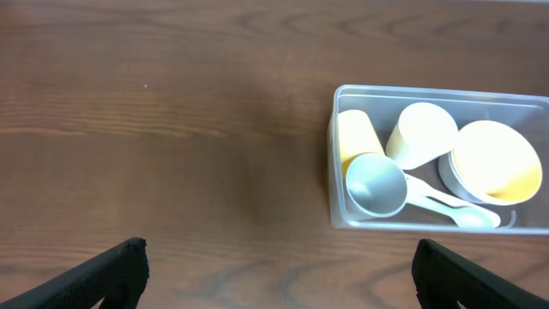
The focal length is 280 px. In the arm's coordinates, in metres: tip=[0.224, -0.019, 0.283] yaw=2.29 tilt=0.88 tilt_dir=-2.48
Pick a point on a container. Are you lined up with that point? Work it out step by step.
Container: pixel (429, 93)
Spot straight below the gripper: (260, 273)
Gap right in the picture ≈ 0.217 m
Gap up in the picture ≈ 0.221 m
Picture right, in the arm's axes = (cos(yaw), sin(yaw)) = (cos(2.29), sin(2.29)) = (-0.659, 0.752)
Picture up, in the arm's axes = (-sin(yaw), cos(yaw)) = (-0.752, -0.659)
Move = gap right × picture right + gap up × picture up = 0.217 × (-0.659, 0.752) + 0.221 × (-0.752, -0.659) = (-0.309, 0.018) m
Goal = tip + move = (0.224, -0.019) + (-0.309, 0.018) = (-0.085, -0.001) m
Distance to move = √((-0.309)² + 0.018²) = 0.310 m
Lined up (within 0.02 m)? 0.310 ≥ 0.02, so no
